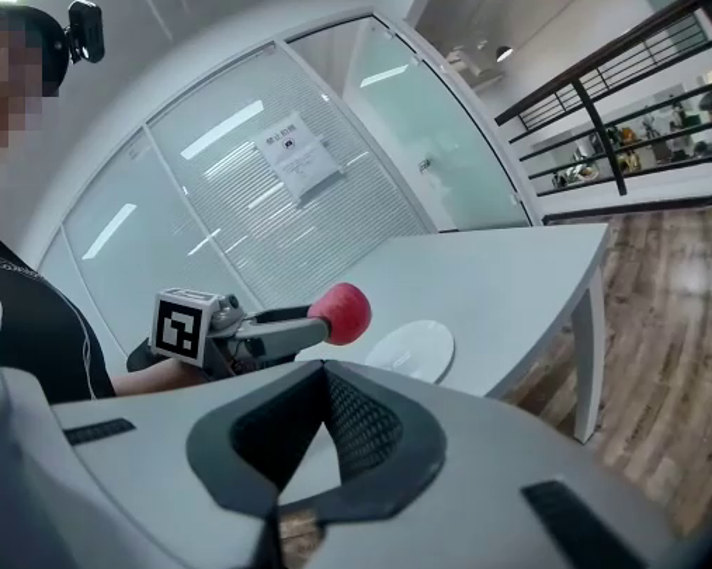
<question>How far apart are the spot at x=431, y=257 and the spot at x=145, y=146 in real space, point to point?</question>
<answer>179.4 centimetres</answer>
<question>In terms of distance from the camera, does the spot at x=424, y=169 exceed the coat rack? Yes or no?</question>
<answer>I can't tell, because I don't see any coat rack.</answer>
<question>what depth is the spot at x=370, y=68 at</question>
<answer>About 125.3 centimetres from the camera.</answer>
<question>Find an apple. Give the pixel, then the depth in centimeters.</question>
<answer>x=340, y=312, 22.9 centimetres</answer>
